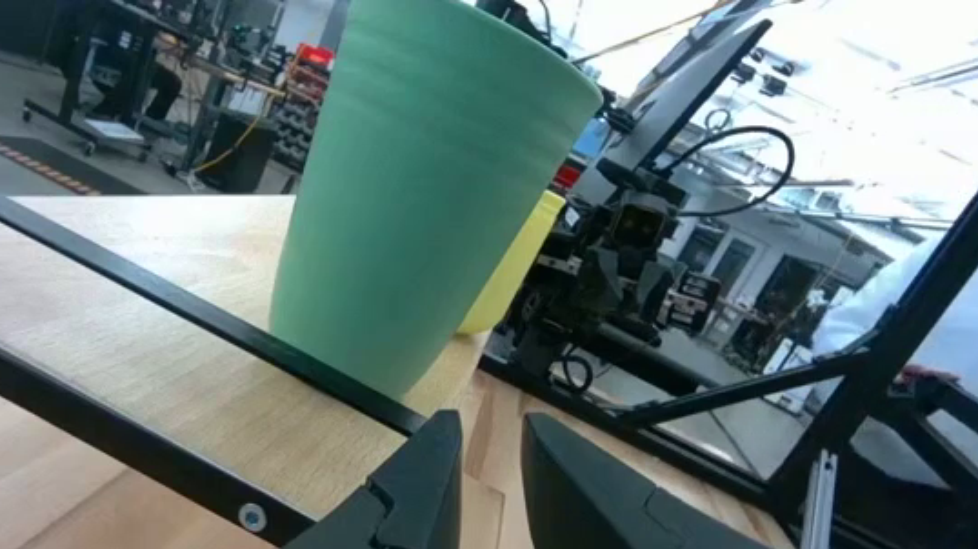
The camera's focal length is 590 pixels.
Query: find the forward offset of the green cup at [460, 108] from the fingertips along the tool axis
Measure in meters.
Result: 0.079 meters
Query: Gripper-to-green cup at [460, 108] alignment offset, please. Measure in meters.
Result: 0.005 meters to the left, 0.059 meters up
